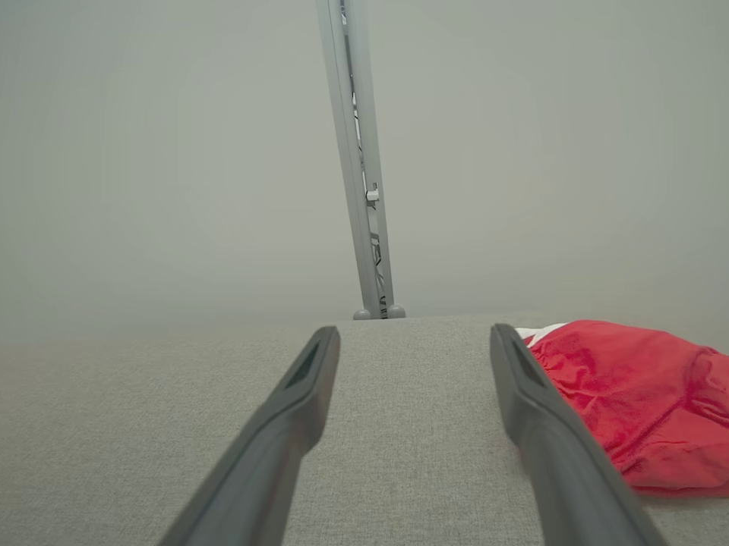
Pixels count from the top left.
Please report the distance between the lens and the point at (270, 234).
approx. 79.6 centimeters
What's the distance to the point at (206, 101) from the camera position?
approx. 73.5 centimeters
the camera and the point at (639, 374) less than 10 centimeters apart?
no
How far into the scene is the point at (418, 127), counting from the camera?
approx. 70.2 centimeters
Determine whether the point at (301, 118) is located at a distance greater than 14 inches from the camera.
yes
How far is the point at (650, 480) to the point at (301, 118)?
approx. 72.2 centimeters
